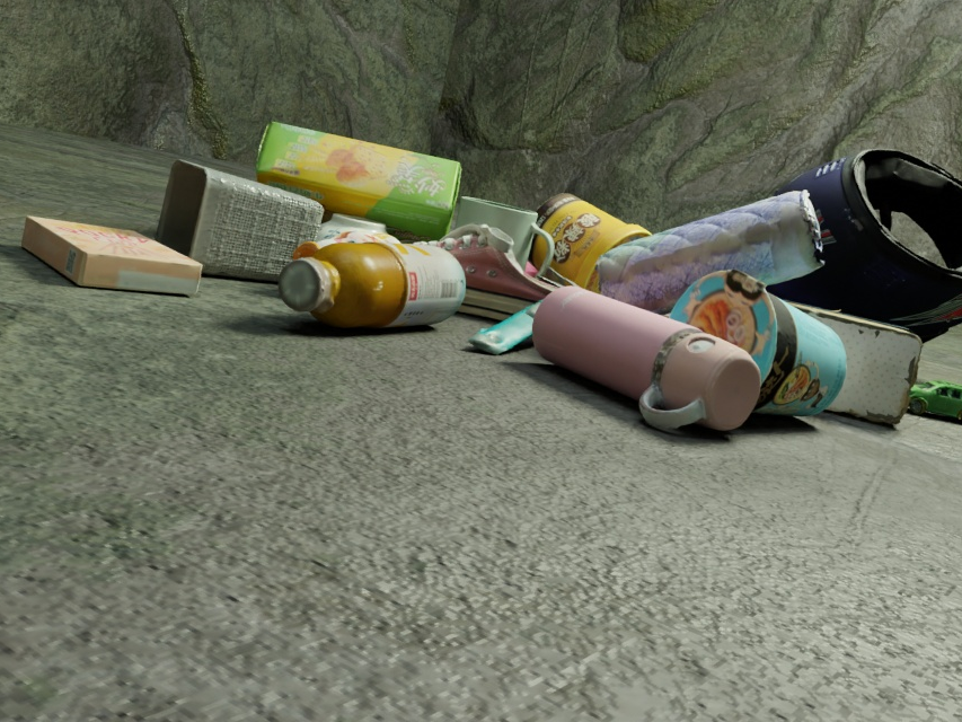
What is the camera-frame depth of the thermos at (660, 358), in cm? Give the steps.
Edge pixels: (533, 315), (754, 409)
Real size across the line of sight ~ 17.5 cm
Size in pixels = sqrt((754 - 533)**2 + (409 - 315)**2) = 240 px
Focal length ~ 1030 px
Depth = focal length * real size / size in pixels = 1030 * 17.5 / 240 = 75.1 cm
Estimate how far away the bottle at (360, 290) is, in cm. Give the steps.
Edge pixels: (278, 285), (465, 285)
Real size across the line of sight ~ 14.6 cm
Size in pixels = 465 - 278 = 187 px
Depth = focal length * real size / size in pixels = 1030 * 14.6 / 187 = 80.4 cm
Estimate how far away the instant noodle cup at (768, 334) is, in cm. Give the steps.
Edge pixels: (708, 275), (827, 408)
Real size across the line of sight ~ 13.9 cm
Size in pixels = sqrt((827 - 708)**2 + (408 - 275)**2) = 178 px
Depth = focal length * real size / size in pixels = 1030 * 13.9 / 178 = 80.4 cm
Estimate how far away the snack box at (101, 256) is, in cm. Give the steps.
Edge pixels: (21, 245), (201, 271)
Real size across the line of sight ~ 14.1 cm
Size in pixels = sqrt((201 - 21)**2 + (271 - 245)**2) = 182 px
Depth = focal length * real size / size in pixels = 1030 * 14.1 / 182 = 79.8 cm
